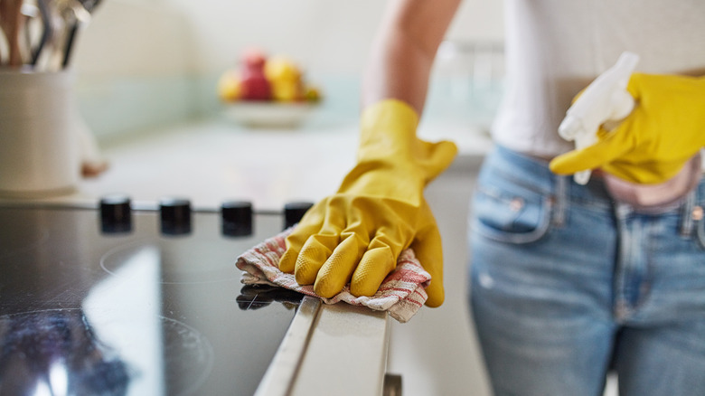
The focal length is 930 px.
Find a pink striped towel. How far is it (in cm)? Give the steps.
Position in the image: (386, 297)
Edges: (236, 263), (427, 296)
Span in the image = sqrt((427 - 236)^2 + (296 - 263)^2) = 194 px
Real span: about 17.4 cm
Depth = focal length * real span / span in the image = 930 * 17.4 / 194 = 83.4 cm
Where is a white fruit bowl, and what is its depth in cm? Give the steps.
Position in the image: (268, 114)
Edges: (223, 113), (310, 113)
Span in the image = 310 - 223 = 87 px
Real span: about 19.6 cm
Depth = focal length * real span / span in the image = 930 * 19.6 / 87 = 209.5 cm
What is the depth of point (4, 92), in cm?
113.5
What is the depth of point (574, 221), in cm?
116.5
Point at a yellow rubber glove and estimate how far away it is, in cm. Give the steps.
Position in the image: (373, 212)
Edges: (328, 297), (417, 116)
Span in the image = sqrt((417 - 328)^2 + (297 - 116)^2) = 202 px
Real span: about 19.8 cm
Depth = focal length * real span / span in the image = 930 * 19.8 / 202 = 91.2 cm
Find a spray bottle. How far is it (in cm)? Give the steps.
Position in the image: (599, 107)
Edges: (573, 176), (633, 53)
Span in the image = sqrt((633 - 573)^2 + (176 - 53)^2) = 137 px
Real span: about 14.2 cm
Depth = focal length * real span / span in the image = 930 * 14.2 / 137 = 96.4 cm
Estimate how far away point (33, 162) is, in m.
1.172
